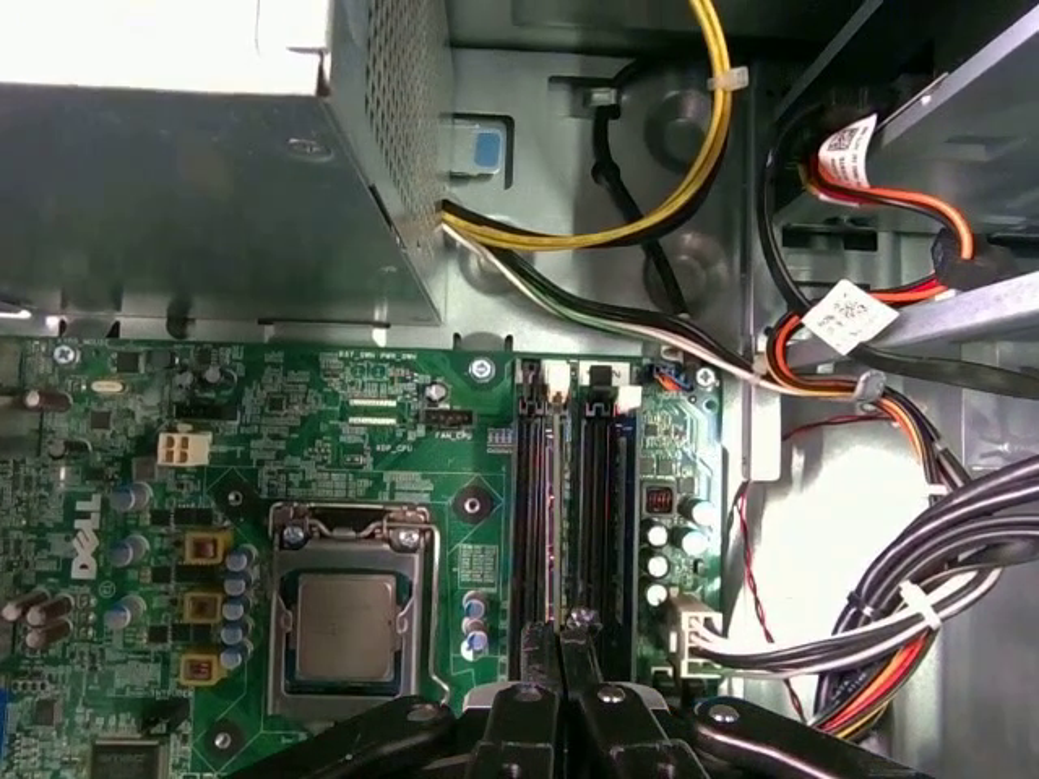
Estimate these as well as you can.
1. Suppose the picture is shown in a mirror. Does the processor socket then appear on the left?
No.
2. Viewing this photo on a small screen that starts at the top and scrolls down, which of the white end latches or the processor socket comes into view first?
The white end latches.
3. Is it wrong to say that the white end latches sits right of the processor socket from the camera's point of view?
No.
